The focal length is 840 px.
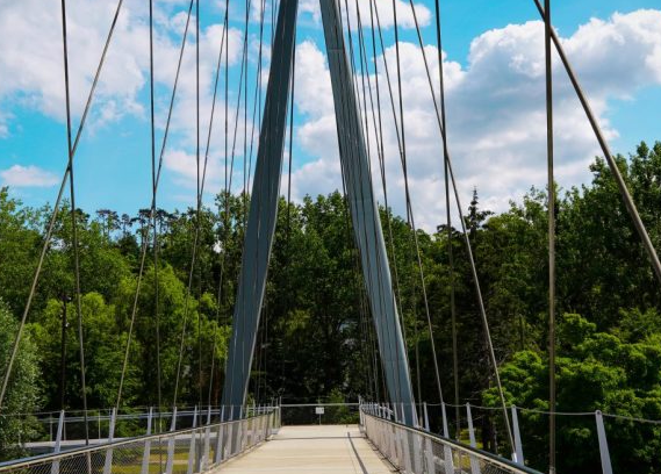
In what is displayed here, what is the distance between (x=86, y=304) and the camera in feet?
134

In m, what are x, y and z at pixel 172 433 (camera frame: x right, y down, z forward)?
(-1.65, 2.05, 8.80)

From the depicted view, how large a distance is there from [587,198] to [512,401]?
63.3ft

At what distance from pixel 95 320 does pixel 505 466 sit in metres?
36.4

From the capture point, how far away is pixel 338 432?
2749 cm

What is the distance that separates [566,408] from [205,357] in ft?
84.3

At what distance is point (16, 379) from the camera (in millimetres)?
24853

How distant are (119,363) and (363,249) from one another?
23380mm

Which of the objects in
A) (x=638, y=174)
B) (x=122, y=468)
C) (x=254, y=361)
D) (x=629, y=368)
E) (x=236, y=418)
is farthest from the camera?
(x=254, y=361)

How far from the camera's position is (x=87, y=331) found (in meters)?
38.1

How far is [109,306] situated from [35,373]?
15835 mm

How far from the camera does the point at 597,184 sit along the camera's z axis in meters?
41.0

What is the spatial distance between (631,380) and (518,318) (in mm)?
20363

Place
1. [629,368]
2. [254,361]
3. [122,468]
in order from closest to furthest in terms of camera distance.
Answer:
[122,468]
[629,368]
[254,361]

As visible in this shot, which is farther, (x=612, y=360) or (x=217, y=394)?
(x=217, y=394)

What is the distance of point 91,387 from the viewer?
3662 cm

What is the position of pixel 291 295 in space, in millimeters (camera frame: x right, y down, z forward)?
(-2484, 3669, 52779)

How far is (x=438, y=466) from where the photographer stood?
7.41 m

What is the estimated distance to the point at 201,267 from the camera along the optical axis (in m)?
52.4

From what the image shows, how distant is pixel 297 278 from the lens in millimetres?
51616

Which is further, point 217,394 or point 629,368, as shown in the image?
point 217,394

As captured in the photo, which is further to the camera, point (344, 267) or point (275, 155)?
point (344, 267)

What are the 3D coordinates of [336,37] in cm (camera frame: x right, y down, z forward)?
(13, -457, 1909)
